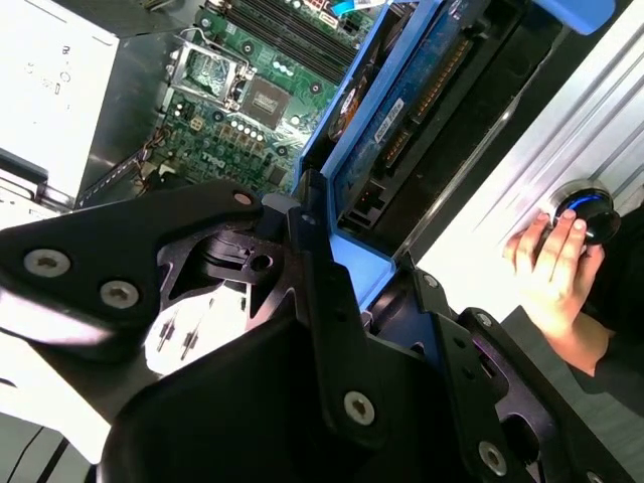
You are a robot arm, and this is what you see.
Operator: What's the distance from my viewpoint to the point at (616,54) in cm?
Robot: 39.9 cm
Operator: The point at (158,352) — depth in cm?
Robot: 59.2 cm
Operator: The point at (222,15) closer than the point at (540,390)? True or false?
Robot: False
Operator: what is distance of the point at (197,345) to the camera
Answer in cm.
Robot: 59.3 cm
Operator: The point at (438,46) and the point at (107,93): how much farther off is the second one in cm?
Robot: 14.9 cm
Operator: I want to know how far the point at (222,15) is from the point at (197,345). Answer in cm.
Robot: 44.2 cm
